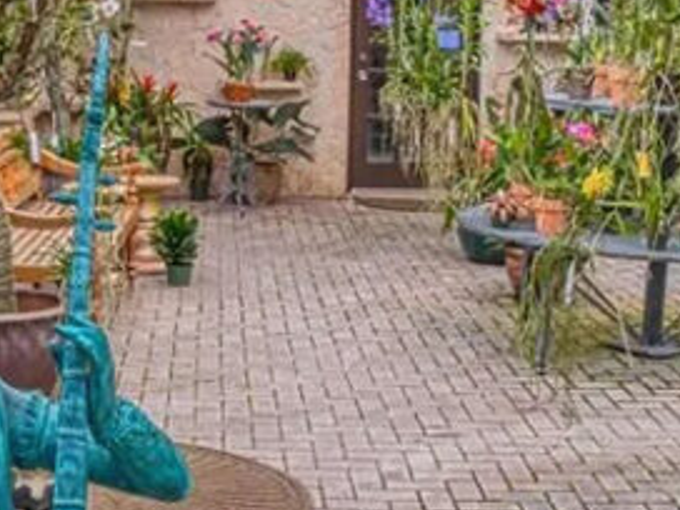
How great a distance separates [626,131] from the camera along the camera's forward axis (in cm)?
537

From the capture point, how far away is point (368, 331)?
7985 millimetres

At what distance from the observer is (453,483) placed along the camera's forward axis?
5.55 meters

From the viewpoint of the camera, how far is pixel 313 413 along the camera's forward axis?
21.1ft

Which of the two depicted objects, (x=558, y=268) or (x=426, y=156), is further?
(x=426, y=156)

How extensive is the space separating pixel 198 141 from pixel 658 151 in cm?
598

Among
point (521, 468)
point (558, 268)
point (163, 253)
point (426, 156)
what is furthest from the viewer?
point (426, 156)

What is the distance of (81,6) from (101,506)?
11.9 feet

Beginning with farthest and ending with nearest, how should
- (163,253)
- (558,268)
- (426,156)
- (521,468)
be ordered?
(426,156) → (163,253) → (558,268) → (521,468)

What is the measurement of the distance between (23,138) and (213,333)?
1.64 meters

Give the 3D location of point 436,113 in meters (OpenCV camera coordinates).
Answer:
(0.61, -0.90, 10.25)

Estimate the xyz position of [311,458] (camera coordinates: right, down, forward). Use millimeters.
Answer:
(-105, 741, 5818)

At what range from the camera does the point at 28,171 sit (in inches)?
360

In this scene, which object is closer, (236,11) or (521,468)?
(521,468)

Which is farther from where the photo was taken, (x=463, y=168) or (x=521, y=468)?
(x=463, y=168)

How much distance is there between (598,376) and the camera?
7168mm

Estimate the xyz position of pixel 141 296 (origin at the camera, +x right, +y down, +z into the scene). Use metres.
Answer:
(-1.08, 0.22, 8.69)

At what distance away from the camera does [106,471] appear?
225cm

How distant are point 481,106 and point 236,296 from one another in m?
2.51

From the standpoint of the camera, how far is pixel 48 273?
700 cm

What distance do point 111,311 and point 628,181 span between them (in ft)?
8.73

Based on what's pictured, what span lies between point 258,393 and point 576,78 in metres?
2.53

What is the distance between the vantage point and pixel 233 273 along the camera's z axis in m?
9.42
